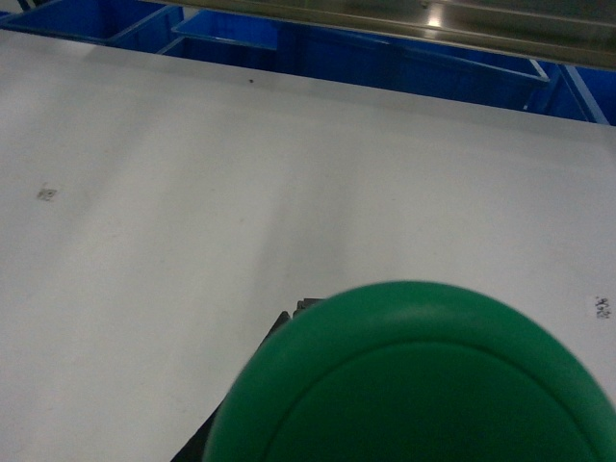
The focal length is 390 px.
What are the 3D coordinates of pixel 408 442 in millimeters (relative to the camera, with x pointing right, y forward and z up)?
(14, 60, -32)

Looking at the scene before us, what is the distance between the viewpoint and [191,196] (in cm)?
33.1

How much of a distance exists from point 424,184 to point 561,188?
0.134 meters

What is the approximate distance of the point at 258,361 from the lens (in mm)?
69

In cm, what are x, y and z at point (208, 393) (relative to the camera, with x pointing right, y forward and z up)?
(-6.7, 23.8, -9.6)

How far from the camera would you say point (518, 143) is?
398 mm

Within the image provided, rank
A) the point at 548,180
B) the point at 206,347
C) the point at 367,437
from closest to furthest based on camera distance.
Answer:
the point at 367,437 < the point at 206,347 < the point at 548,180

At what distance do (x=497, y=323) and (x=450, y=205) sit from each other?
29.4 centimetres

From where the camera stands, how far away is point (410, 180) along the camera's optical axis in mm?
356

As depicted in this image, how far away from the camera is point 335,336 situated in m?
0.066

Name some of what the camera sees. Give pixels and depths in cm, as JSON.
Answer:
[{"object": "green button", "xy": [414, 380], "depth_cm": 6.2}, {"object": "white table", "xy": [242, 164], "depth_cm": 35.6}]

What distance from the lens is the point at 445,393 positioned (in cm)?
6.1

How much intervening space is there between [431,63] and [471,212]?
0.412 m

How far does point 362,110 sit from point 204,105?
16.8cm

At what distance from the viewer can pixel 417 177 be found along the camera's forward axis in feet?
1.177

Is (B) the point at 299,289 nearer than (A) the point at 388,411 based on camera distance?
No

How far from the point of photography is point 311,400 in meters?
0.063

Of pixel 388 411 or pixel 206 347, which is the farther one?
pixel 206 347
